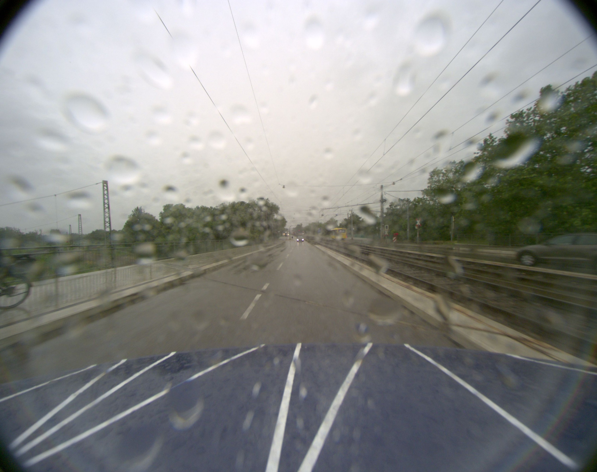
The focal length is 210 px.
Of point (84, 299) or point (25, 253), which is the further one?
point (25, 253)

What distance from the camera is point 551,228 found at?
17459 millimetres

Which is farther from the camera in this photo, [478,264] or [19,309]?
[478,264]

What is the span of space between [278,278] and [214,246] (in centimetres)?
1563

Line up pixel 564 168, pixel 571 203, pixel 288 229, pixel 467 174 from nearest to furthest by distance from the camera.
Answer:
pixel 571 203, pixel 564 168, pixel 467 174, pixel 288 229

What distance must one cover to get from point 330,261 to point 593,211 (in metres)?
21.2

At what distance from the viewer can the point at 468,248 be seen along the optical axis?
20.1 m

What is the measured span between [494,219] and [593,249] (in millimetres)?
17926

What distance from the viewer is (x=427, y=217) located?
4225cm

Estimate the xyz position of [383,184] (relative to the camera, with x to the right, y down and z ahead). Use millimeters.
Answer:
(15102, -9759, 37967)

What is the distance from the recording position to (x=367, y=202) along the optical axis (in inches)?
1557

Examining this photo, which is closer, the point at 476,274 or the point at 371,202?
the point at 476,274

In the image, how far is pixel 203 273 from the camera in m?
9.47

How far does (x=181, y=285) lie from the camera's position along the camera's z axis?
25.2 ft

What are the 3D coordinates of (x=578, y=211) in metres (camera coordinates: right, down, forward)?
(20.12, -1.96, 15.12)

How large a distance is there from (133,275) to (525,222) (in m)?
28.9

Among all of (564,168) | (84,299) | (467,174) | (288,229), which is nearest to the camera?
(84,299)

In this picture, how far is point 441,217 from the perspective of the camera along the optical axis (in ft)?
133

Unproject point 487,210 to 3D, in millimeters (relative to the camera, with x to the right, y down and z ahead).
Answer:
(20606, -2984, 22999)

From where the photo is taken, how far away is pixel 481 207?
22700mm

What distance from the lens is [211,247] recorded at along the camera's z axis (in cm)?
2113

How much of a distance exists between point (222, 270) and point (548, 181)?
25.2 metres

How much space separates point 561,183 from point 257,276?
23.1 metres
